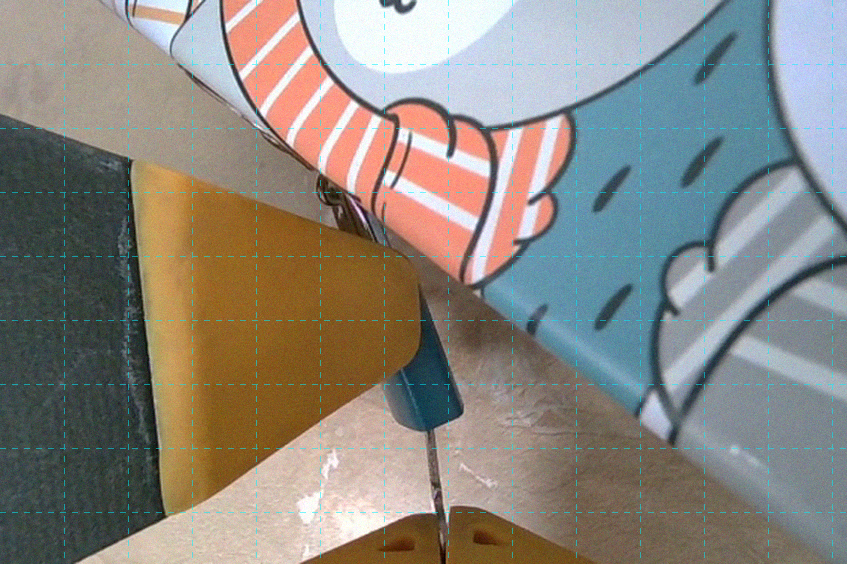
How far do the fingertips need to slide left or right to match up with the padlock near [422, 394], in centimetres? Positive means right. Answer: -0.4
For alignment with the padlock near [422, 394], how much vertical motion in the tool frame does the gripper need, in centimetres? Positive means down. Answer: -2.4
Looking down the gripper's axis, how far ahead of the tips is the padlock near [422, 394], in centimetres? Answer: 0.5
